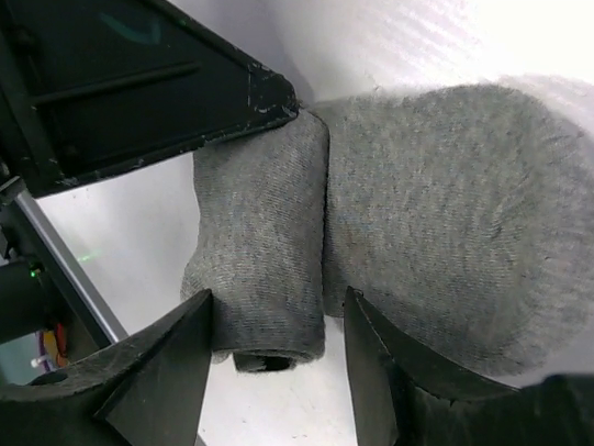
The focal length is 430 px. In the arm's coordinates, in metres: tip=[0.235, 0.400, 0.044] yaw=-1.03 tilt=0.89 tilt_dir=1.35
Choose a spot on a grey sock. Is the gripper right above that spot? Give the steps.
Grey sock: at (259, 184)
Spot straight below the gripper: (279, 300)
Gap right in the picture: about -0.010 m
Gap up in the picture: about 0.038 m
Picture right, in the arm's axes = (cos(yaw), sin(yaw)) = (cos(-1.03), sin(-1.03)) = (0.515, -0.857)
Picture up, in the arm's axes = (-sin(yaw), cos(yaw)) = (0.857, 0.515)
Move = gap right * picture right + gap up * picture up = -0.010 * (0.515, -0.857) + 0.038 * (0.857, 0.515) = (0.027, 0.028) m
Goal = tip + move = (0.235, 0.400) + (0.027, 0.028) = (0.262, 0.428) m
Length of the move = sqrt(0.027^2 + 0.028^2) = 0.039 m
Lined up (within 0.02 m)? 0.039 >= 0.02, so no
